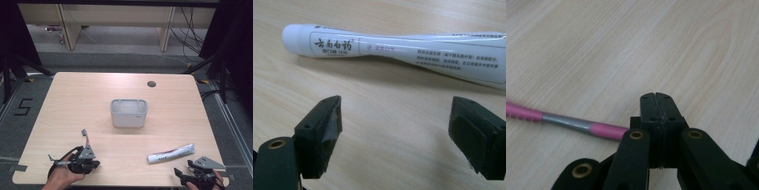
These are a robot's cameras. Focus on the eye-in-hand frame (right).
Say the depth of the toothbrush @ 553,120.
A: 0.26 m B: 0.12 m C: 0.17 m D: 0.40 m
B
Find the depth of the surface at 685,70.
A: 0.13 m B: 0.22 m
A
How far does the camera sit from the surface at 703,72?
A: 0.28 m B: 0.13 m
B
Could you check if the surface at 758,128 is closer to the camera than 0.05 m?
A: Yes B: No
B
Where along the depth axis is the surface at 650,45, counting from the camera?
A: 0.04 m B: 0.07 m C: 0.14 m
C
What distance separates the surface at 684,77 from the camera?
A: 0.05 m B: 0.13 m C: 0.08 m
B
